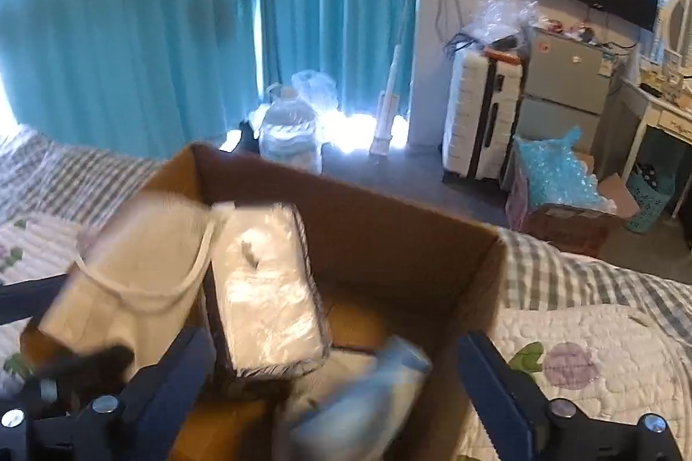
So the gripper opens to 30mm. Is the shiny plastic-wrapped pack narrow enough for it?
Options: Yes | No
Answer:
No
In the picture, does the path from the quilted flowered bed cover at (600, 366) to the brown cardboard box at (460, 283) go down or up?
Options: down | up
Answer:
up
Okay, so there's the brown cardboard box at (460, 283). Is the shiny plastic-wrapped pack farther from the camera than that, or closer?
Options: farther | closer
Answer:
closer
Seen from the wrist camera, is moving the quilted flowered bed cover at (600, 366) toward the shiny plastic-wrapped pack a move to the right or to the left?
Options: left | right
Answer:
left
